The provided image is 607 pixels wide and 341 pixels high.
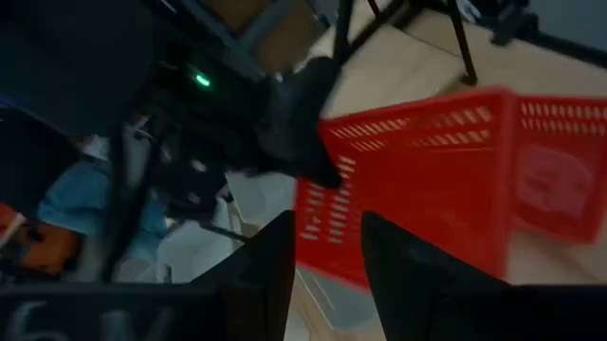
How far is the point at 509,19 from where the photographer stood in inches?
18.91

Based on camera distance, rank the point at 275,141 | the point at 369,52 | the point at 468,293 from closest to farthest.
the point at 468,293 → the point at 275,141 → the point at 369,52

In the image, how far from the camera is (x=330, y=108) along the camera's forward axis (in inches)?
22.85

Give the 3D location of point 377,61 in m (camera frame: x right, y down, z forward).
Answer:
(0.132, -0.206, 0.560)

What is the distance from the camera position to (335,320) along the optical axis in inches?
15.39

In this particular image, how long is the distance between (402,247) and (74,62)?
0.15 m

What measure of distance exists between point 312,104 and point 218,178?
0.08 meters

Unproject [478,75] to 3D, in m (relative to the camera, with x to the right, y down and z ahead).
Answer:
(0.266, -0.151, 0.470)

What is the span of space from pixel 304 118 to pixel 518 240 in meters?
0.32

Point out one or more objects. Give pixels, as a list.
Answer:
- basket (428,180)

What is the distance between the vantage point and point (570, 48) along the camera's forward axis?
410 millimetres

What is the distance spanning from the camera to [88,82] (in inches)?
5.30

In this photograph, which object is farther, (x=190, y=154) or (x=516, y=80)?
(x=516, y=80)

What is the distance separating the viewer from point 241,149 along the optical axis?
195 millimetres

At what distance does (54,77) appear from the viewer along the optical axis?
0.13m

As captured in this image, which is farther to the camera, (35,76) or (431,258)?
(35,76)

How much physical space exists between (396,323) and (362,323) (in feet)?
1.08

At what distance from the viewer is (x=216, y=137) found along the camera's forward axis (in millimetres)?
190
